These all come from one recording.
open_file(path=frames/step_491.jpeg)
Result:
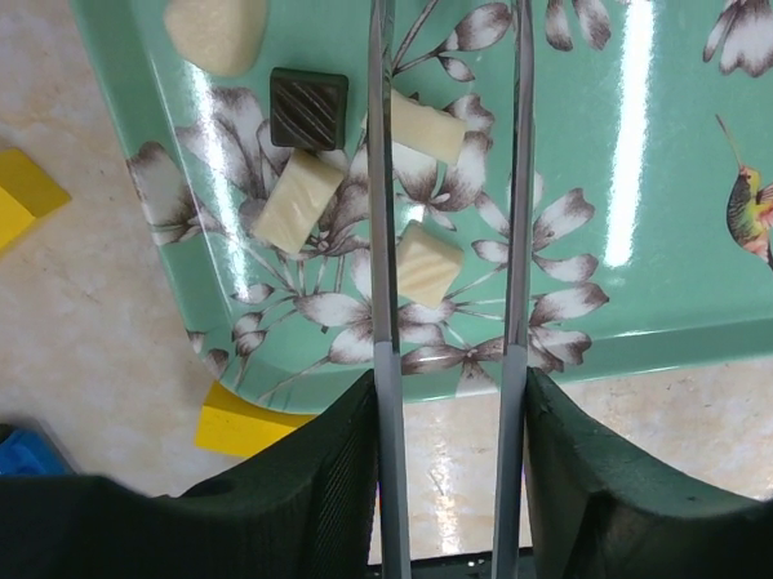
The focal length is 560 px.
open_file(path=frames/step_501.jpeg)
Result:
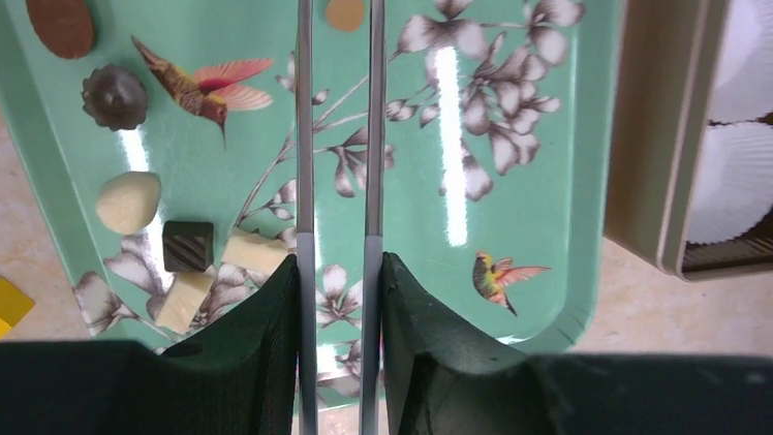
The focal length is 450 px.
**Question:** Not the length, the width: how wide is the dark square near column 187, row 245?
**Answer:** 26 millimetres

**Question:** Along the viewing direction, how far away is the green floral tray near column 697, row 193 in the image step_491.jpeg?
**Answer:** 234 millimetres

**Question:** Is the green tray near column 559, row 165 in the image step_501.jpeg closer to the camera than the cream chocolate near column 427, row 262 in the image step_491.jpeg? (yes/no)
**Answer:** no

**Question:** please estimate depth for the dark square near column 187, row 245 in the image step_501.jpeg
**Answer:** 241 millimetres

